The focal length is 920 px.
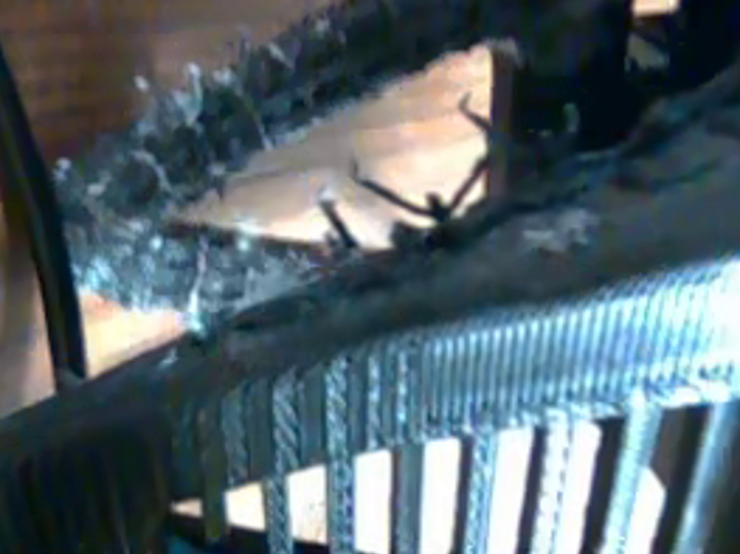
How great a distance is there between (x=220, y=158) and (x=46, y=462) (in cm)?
5.2

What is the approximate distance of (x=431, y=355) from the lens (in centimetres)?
6.7

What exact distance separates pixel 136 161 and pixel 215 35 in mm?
32

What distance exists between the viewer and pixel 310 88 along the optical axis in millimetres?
111

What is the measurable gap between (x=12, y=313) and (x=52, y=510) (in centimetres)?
4.6

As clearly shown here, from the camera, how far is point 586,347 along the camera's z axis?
0.065 m

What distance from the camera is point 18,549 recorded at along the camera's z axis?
0.252ft

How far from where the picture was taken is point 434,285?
2.72 inches

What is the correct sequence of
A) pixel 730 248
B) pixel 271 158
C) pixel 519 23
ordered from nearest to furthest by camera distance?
pixel 730 248 < pixel 519 23 < pixel 271 158

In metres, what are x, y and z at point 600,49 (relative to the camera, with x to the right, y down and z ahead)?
(0.026, -0.026, 0.117)

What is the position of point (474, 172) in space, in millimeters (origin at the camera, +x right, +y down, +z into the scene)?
(21, -22, 209)

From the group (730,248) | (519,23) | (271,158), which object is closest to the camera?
(730,248)

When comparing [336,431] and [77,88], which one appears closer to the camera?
[336,431]

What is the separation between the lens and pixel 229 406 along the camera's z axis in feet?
0.230

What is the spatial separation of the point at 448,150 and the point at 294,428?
136 millimetres

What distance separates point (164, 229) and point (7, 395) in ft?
0.099

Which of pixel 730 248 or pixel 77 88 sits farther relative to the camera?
pixel 77 88

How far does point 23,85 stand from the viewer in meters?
0.110

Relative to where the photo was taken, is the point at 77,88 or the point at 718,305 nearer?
the point at 718,305

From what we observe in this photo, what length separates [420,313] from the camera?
6.8 cm

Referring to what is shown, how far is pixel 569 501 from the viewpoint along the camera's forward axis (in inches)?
3.05

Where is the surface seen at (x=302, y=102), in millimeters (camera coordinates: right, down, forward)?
(-8, -20, 111)

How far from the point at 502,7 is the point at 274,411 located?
0.216ft
